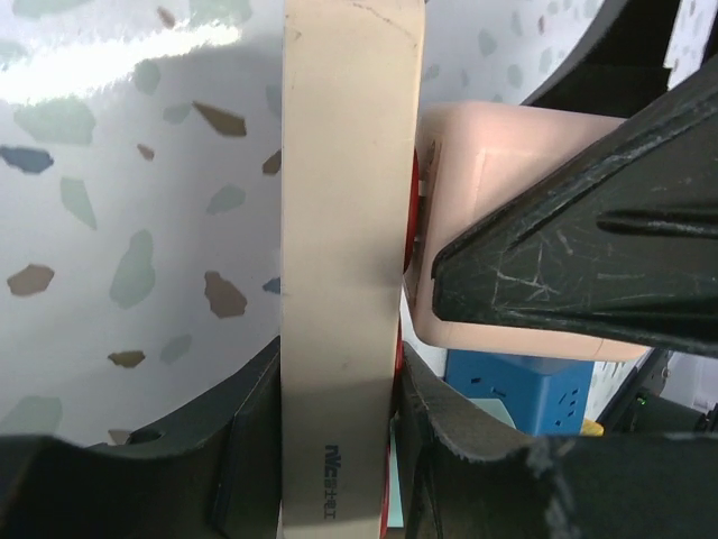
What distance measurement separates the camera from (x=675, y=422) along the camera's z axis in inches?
17.39

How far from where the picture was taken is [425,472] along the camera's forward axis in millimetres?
73

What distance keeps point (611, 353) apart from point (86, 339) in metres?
0.141

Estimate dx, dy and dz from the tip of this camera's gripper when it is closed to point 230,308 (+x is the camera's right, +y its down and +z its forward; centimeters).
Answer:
(-4.0, -1.2, 0.8)

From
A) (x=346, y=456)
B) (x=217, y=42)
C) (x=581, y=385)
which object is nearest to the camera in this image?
(x=346, y=456)

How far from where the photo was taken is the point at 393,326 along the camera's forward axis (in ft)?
0.336

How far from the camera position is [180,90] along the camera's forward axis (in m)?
0.130

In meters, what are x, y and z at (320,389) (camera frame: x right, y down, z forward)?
(-0.011, 0.028, 0.105)

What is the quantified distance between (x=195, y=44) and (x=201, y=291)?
7.7 centimetres

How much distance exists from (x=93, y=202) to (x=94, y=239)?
0.010 meters

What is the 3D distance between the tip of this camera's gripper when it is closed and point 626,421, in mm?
449

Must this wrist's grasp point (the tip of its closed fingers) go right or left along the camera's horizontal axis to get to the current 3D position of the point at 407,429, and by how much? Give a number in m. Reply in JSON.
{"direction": "right", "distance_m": 0.017}

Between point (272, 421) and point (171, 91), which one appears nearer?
point (272, 421)

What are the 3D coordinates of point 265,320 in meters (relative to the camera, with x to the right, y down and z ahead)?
(-0.038, 0.018, 0.166)

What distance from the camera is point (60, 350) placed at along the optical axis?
4.88 inches

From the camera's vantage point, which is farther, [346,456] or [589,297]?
[346,456]

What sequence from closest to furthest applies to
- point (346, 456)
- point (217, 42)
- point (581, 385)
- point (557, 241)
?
point (557, 241)
point (346, 456)
point (217, 42)
point (581, 385)

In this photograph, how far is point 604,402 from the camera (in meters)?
0.451

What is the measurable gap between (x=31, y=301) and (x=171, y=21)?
0.087 m

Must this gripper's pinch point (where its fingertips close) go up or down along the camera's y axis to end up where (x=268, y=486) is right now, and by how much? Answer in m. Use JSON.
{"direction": "down", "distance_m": 0.025}

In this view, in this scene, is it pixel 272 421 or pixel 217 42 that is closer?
pixel 272 421

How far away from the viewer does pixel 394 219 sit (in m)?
0.095

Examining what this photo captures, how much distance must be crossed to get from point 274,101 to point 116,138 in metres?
0.052

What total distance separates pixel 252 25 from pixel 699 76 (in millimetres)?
123

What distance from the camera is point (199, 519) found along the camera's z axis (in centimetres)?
6.0

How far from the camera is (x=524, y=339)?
97 mm

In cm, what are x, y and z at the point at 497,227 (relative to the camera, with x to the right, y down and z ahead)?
(2.6, -0.9, 8.6)
